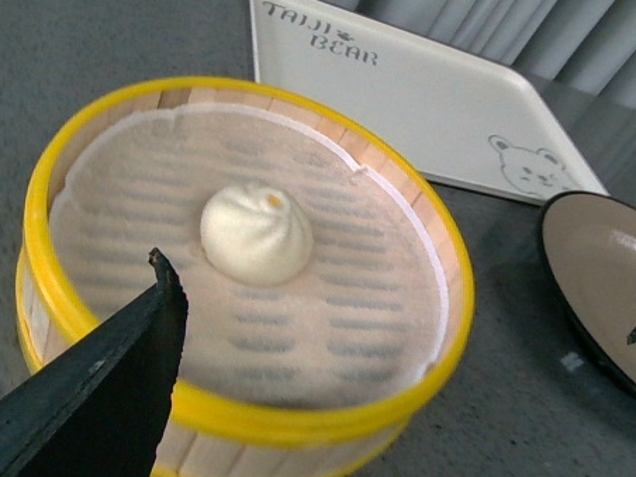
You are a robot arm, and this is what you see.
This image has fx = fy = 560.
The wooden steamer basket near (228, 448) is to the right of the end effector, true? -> no
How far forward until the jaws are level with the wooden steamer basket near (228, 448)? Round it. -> That'd be 4 cm.
